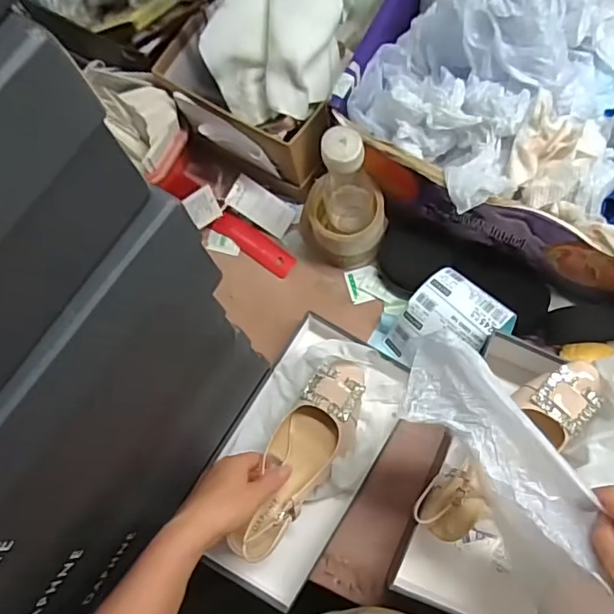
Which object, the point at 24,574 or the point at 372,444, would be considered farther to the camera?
the point at 372,444

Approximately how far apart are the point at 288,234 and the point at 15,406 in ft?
1.563

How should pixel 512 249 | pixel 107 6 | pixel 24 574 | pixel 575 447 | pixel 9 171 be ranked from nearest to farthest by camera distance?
pixel 9 171 → pixel 24 574 → pixel 575 447 → pixel 512 249 → pixel 107 6

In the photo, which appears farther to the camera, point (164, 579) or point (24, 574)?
point (164, 579)

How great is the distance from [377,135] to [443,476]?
367 millimetres

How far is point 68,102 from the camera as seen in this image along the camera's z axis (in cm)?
23.6

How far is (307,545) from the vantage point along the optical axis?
1.798 ft

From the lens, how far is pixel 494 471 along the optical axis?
0.379 meters

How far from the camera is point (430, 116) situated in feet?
1.797

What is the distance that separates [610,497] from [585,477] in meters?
0.122

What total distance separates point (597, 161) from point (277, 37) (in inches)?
14.01

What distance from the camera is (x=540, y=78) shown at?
0.536 metres

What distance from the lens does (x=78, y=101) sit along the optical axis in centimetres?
24.0

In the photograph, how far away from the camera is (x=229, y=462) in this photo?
503 millimetres

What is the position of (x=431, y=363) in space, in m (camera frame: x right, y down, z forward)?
(0.108, 0.050, 0.423)

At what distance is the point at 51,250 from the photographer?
0.263 metres

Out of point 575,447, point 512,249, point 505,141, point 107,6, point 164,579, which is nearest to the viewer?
point 164,579

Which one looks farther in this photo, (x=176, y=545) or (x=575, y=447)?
(x=575, y=447)

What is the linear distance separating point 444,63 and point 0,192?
515 millimetres

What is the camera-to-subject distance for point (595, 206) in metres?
0.516

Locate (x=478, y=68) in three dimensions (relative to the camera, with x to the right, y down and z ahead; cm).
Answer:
(18.6, -24.2, 56.9)

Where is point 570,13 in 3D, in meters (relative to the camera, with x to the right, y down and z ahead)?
(0.286, -0.305, 0.570)

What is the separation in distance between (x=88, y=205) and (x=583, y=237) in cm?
44.0
